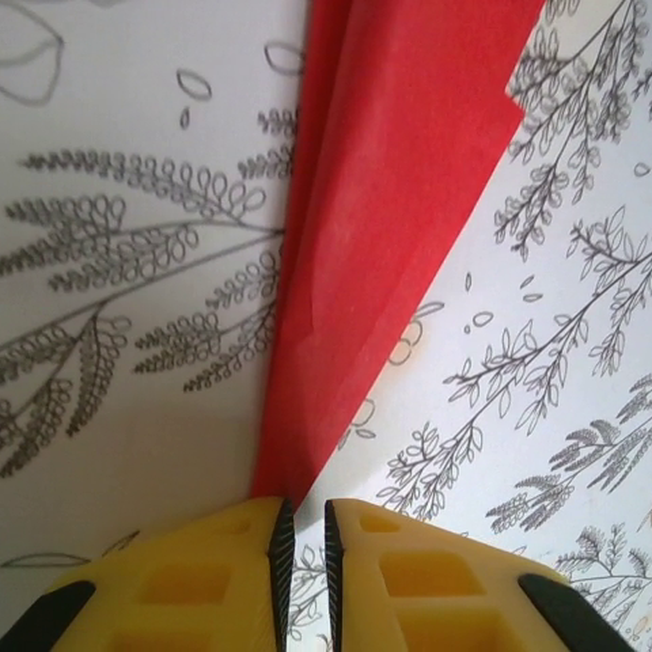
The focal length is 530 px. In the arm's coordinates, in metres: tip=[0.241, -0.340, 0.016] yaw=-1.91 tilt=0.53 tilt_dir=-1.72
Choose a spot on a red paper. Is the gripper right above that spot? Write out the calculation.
Red paper: pixel (410, 121)
Where the gripper would land: (299, 512)
Gap right in the picture ≈ 0.018 m
Gap up in the picture ≈ 0.066 m
Picture right, in the arm's axes = (cos(yaw), sin(yaw)) = (cos(-1.91), sin(-1.91)) = (-0.333, -0.943)
Picture up, in the arm's axes = (-sin(yaw), cos(yaw)) = (0.943, -0.333)
Move = gap right × picture right + gap up × picture up = 0.018 × (-0.333, -0.943) + 0.066 × (0.943, -0.333) = (0.056, -0.039) m
Goal = tip + move = (0.241, -0.340) + (0.056, -0.039) = (0.297, -0.379) m
Length of the move = √(0.056² + (-0.039)²) = 0.068 m
Lined up (within 0.02 m)? 0.068 ≥ 0.02, so no
